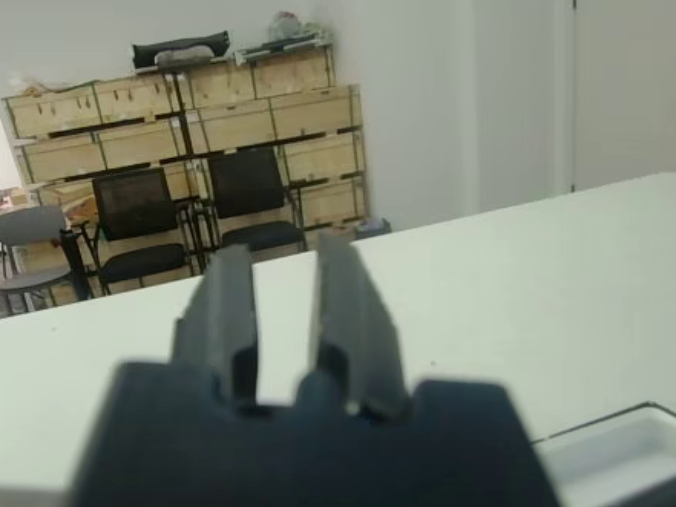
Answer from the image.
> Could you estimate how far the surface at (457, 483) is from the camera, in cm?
5.5 centimetres.
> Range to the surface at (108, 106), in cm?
259.5 centimetres.
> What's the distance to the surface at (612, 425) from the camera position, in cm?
24.1 centimetres.
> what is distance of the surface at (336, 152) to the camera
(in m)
2.919 metres.
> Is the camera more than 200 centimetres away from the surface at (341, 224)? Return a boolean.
True
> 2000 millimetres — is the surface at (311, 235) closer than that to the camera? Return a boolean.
False
